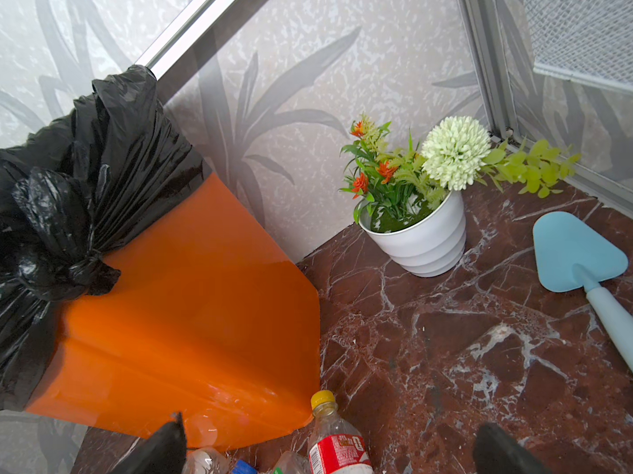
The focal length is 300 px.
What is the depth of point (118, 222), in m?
0.23
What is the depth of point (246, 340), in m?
0.33
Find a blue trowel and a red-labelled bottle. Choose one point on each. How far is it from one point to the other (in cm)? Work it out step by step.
Blue trowel: pixel (600, 293), depth ≈ 28.4 cm
Red-labelled bottle: pixel (339, 457), depth ≈ 29.6 cm
Gap across the image ≈ 29.2 cm
Depth gap = 29.6 - 28.4 = 1.2 cm
Distance = √(gap across the image² + depth gap²) = √(29.2² + 1.2²) = 29.2 cm
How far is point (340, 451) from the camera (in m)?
0.30
